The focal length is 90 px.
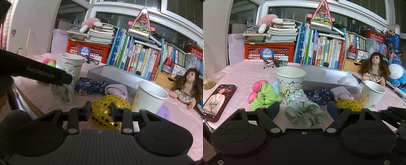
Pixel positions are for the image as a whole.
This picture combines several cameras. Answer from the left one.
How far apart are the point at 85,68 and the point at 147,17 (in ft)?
2.06

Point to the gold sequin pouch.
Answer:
(109, 111)

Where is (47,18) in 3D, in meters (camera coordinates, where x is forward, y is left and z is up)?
(0.463, 0.359, 0.422)

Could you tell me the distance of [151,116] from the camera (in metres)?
0.07

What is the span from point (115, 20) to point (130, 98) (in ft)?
2.93

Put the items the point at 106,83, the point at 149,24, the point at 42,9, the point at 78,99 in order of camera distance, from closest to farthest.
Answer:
the point at 78,99 < the point at 106,83 < the point at 42,9 < the point at 149,24

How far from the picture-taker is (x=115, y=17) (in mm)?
834

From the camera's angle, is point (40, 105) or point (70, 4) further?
point (70, 4)

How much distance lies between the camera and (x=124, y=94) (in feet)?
0.81

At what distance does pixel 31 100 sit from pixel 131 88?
0.30 m

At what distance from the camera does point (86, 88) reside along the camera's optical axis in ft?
0.84

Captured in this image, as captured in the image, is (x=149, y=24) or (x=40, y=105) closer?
(x=40, y=105)

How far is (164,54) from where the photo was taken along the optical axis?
564 millimetres

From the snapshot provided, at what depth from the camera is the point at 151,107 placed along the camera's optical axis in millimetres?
160

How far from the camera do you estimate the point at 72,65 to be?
0.843ft

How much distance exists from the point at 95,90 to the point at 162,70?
53.9cm

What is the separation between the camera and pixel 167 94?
16.6cm

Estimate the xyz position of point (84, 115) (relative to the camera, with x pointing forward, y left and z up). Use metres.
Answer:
(0.092, 0.017, -0.035)
